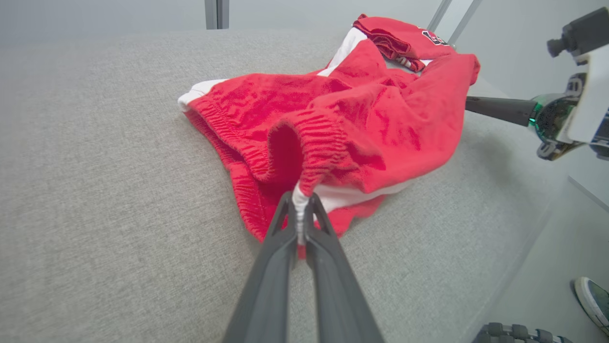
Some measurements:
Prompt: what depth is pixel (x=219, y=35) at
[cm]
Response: Roughly 33.8 centimetres.

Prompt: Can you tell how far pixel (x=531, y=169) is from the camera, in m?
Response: Depth: 0.318 metres.

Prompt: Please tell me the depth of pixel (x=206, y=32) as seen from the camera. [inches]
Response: The camera is 13.4 inches from pixel (x=206, y=32).

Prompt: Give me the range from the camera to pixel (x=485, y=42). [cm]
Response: Close to 89.0 centimetres.

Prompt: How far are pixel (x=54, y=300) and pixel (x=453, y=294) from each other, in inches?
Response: It's about 9.8 inches.

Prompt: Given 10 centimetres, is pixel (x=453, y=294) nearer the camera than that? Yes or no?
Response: No.

